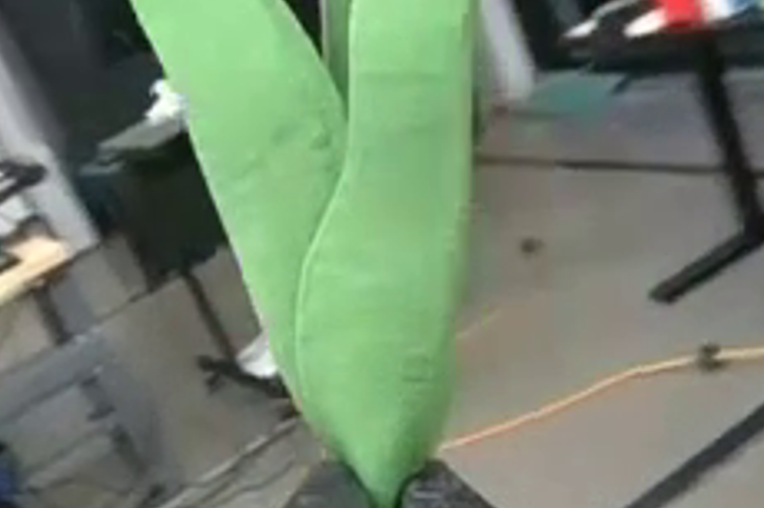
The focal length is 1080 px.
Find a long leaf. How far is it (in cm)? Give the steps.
Position in the image: (220, 24)
Opposite edges: (169, 79), (297, 23)
Span in pixels = √((297 - 169)² + (79 - 23)²) = 140 px
True span ≈ 1.4 cm
Depth = focal length · true span / span in pixels = 1080 · 1.4 / 140 = 10.8 cm
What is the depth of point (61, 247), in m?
2.967
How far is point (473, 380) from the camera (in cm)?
304.3
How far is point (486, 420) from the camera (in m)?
2.836
